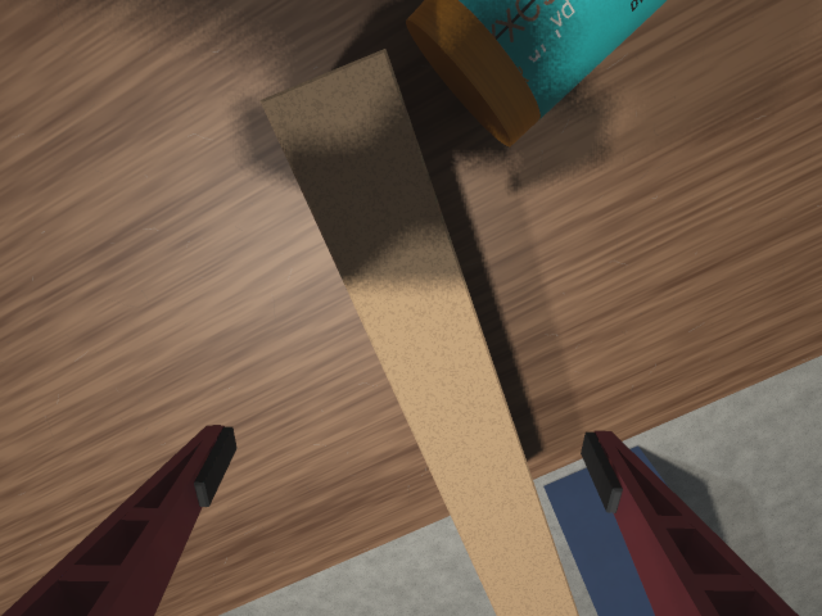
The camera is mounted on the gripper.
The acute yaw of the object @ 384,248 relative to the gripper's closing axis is 69°.
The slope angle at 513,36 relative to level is 4°.
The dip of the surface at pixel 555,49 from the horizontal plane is 20°.
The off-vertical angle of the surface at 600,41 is 47°.
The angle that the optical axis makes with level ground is 66°.
